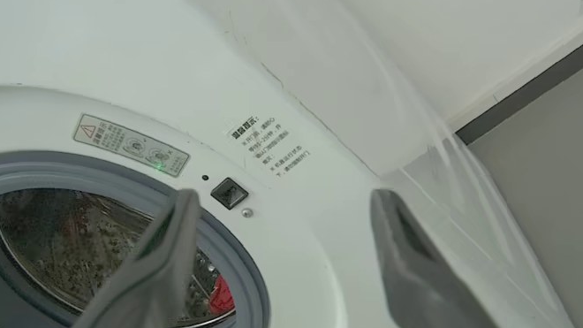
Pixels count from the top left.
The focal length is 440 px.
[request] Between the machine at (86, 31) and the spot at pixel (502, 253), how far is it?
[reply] 453 millimeters
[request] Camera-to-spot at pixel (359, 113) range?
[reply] 369 millimeters
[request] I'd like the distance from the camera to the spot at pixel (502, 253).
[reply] 479 millimeters
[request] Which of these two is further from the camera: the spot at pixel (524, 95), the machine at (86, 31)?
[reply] The spot at pixel (524, 95)
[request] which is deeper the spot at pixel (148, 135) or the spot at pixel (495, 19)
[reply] The spot at pixel (495, 19)
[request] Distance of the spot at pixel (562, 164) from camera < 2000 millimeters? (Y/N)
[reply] Y
